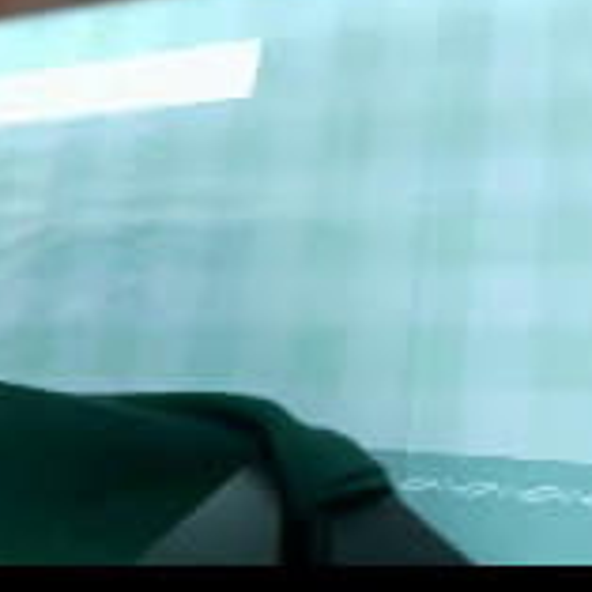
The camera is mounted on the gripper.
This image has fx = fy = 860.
the surface at (9, 179) to the surface at (201, 390) straight line ... 27 centimetres
the surface at (405, 243) → the surface at (137, 148) length ... 24 centimetres
range to the surface at (137, 148) ... 67 centimetres
